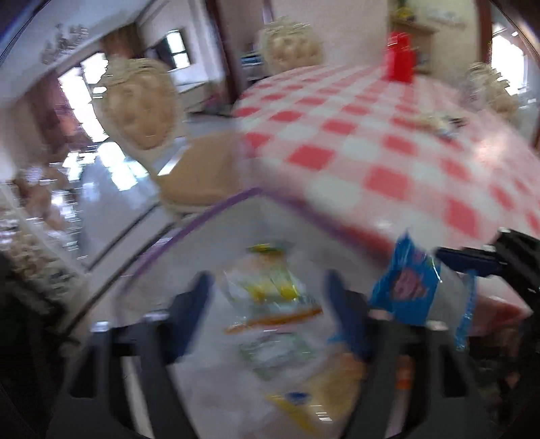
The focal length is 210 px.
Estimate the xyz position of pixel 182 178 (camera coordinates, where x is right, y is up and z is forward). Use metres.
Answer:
(-0.371, 0.187, 0.822)

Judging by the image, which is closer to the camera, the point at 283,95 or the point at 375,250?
the point at 375,250

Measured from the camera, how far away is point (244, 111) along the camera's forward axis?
0.439 m

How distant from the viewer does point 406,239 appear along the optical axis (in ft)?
0.349

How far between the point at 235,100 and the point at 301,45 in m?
1.672

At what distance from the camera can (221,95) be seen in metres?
2.481

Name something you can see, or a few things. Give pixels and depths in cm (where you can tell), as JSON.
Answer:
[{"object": "blue packet", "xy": [408, 290], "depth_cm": 9.0}, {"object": "orange-and-yellow snack packet", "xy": [270, 297]}]

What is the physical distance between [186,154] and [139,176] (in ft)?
4.559

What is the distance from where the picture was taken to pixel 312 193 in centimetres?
23.3

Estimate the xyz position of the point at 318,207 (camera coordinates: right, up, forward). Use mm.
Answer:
(55, 16, 227)

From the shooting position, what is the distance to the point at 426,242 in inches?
6.61

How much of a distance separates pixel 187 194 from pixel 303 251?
2.031ft

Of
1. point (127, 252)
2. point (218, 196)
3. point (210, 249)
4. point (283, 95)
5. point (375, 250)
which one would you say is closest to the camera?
point (375, 250)

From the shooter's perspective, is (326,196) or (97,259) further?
(97,259)

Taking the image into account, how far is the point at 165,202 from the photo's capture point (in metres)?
0.866

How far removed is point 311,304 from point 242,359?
12.1 centimetres

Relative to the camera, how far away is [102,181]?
2097 millimetres

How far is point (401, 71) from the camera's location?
0.538 meters
